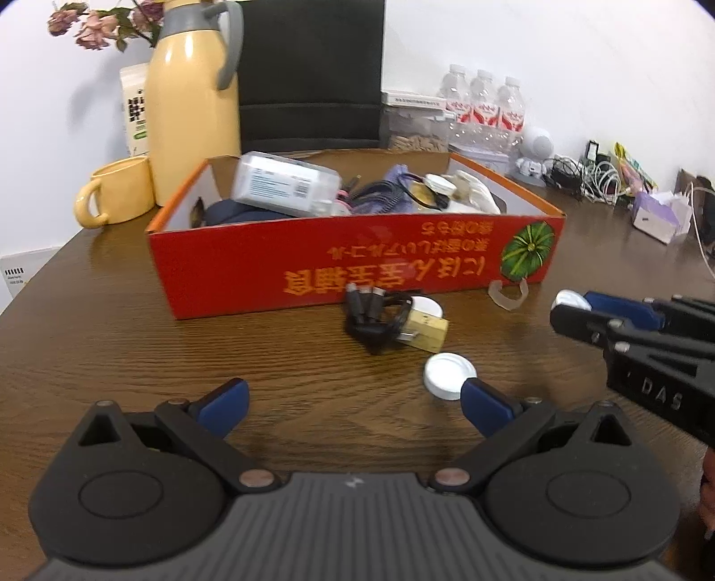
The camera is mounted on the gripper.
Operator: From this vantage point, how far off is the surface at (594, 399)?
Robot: It's about 17.4 cm away.
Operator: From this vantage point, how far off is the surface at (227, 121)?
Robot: It's about 38.2 cm away.
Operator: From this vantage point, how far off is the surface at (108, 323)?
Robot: It's about 21.4 cm away.
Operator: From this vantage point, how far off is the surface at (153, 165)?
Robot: It's about 37.7 cm away.
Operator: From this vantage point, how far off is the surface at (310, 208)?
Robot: It's about 25.9 cm away.
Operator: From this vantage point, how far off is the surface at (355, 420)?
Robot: It's about 16.7 cm away.
